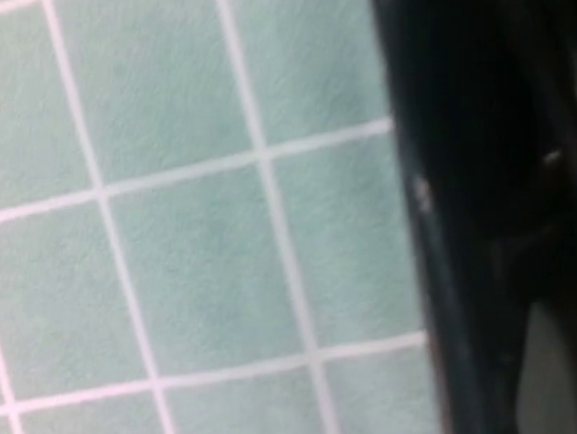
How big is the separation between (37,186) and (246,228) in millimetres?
50

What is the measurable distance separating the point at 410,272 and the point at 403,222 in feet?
0.04

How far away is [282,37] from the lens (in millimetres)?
183

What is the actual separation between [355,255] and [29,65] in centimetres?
8.5

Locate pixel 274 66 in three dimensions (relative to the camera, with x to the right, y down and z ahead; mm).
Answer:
(-3, -32, 184)

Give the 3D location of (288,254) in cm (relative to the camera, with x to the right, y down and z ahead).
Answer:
(0.0, 0.8, 18.7)

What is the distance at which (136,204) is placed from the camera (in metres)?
0.19

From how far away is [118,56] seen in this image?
0.625 ft

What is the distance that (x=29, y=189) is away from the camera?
0.649 feet

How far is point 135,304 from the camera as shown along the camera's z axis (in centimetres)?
19.6

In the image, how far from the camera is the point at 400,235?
0.599ft

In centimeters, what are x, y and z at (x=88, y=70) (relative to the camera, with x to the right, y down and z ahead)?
(-4.5, -3.3, 19.2)

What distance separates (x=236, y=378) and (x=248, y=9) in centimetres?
8.1

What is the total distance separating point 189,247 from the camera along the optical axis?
0.629 feet

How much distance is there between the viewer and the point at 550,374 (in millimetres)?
99

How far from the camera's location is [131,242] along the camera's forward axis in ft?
0.64

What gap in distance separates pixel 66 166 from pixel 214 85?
0.129ft

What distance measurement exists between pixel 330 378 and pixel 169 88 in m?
0.07
